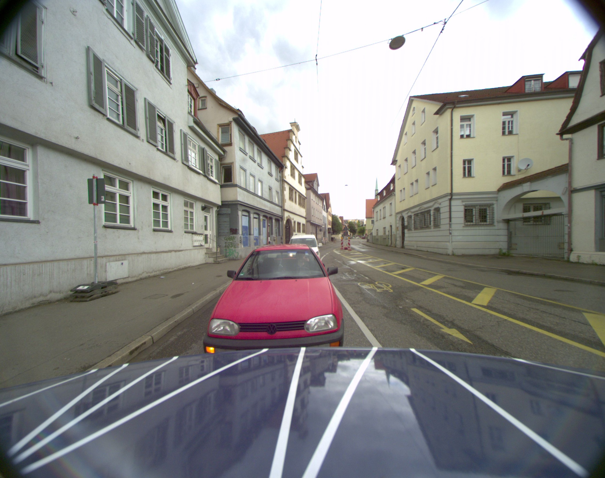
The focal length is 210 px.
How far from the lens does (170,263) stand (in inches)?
352

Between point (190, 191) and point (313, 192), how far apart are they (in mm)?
30372

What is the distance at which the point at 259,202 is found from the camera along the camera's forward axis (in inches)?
706

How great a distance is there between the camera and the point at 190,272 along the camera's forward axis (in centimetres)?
976

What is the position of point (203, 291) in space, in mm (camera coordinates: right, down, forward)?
(-3011, 1508, 6387)

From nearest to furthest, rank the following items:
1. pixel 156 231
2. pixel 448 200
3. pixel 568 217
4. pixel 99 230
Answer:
pixel 99 230 → pixel 156 231 → pixel 568 217 → pixel 448 200

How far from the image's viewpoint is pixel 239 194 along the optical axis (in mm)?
14386

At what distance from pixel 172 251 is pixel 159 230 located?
1123 mm

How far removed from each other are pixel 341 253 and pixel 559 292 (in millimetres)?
15090

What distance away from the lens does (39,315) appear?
14.6 feet

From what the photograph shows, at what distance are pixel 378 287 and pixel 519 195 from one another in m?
13.8

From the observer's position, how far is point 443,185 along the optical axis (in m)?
16.1

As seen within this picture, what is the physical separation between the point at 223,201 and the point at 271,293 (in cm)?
1275

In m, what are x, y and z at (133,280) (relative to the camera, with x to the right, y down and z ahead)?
(-5.62, 1.30, 7.00)

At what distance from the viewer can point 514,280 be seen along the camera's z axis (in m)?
8.09

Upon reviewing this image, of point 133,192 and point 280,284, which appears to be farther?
point 133,192

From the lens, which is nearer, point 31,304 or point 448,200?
point 31,304

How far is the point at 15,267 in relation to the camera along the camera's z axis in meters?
4.26

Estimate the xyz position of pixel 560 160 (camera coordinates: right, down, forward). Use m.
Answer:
(17.35, -5.46, 14.35)

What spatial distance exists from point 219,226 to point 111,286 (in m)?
8.54

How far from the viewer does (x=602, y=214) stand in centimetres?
949

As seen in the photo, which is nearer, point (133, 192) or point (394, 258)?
point (133, 192)

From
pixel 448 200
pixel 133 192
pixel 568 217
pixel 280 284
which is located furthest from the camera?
pixel 448 200
